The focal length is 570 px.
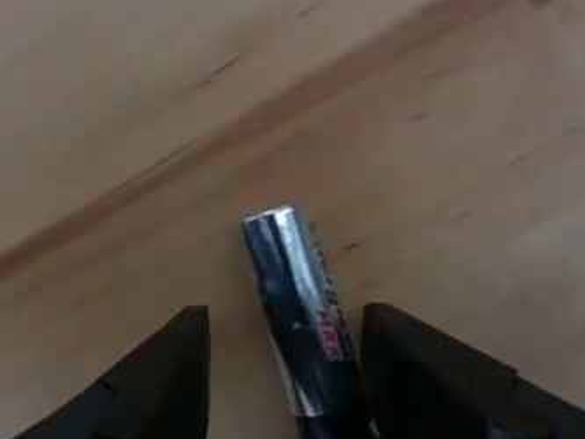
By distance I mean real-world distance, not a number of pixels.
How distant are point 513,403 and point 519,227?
45 millimetres

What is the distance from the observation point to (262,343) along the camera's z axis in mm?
108

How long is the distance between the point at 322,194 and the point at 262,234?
0.048 feet

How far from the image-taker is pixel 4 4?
10.6 cm

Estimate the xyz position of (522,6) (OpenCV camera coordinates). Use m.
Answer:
(0.040, -0.038, 0.106)

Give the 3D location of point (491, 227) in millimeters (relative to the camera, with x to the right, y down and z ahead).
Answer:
(35, 2, 107)

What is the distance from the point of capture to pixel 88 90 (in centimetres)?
10.7

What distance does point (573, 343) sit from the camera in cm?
10.7

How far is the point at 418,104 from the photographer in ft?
0.350

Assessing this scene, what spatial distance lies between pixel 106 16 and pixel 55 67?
14 millimetres

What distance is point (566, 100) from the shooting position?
0.349 ft

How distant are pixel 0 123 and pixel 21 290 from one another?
3.3 centimetres

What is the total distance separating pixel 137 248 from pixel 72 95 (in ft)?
0.106

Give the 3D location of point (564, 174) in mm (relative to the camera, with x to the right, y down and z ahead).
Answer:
(48, -8, 107)

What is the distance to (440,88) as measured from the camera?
0.349ft

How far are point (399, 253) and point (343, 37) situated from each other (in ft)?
0.134

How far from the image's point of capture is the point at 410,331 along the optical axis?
9.4cm

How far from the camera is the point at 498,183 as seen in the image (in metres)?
0.107
